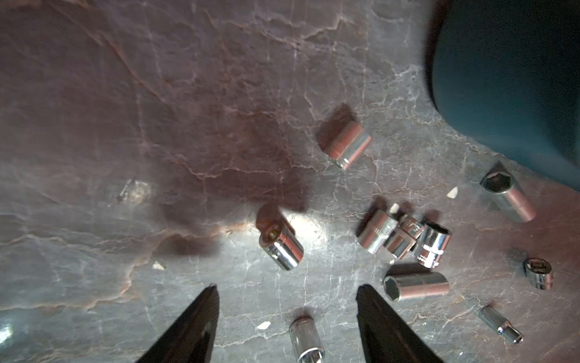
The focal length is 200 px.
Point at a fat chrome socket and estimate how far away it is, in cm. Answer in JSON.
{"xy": [281, 245], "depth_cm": 10.3}
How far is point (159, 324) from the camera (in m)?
0.119
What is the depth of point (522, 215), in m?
0.147
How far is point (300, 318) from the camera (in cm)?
14.7
